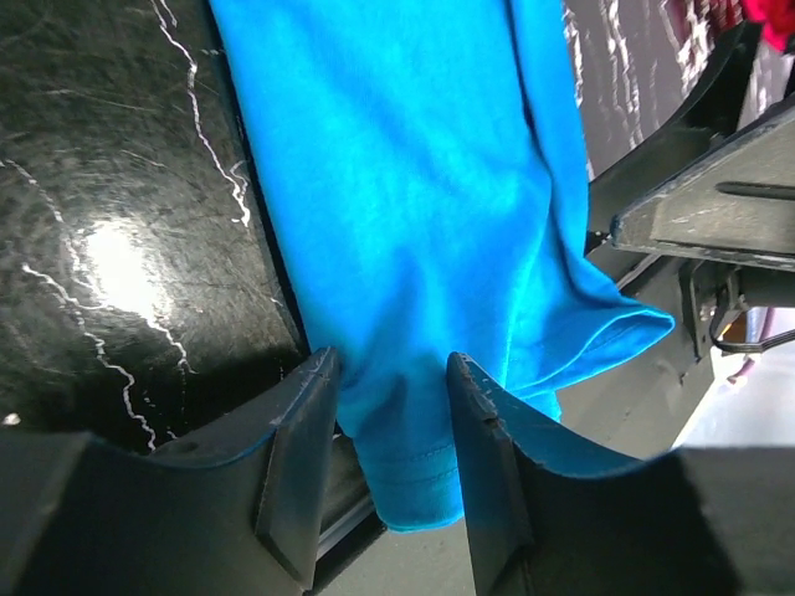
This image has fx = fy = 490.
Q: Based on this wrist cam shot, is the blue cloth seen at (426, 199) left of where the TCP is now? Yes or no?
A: No
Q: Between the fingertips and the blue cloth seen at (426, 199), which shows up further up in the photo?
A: The blue cloth seen at (426, 199)
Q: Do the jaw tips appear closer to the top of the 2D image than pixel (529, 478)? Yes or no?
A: Yes
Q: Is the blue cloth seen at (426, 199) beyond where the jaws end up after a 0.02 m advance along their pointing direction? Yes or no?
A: Yes
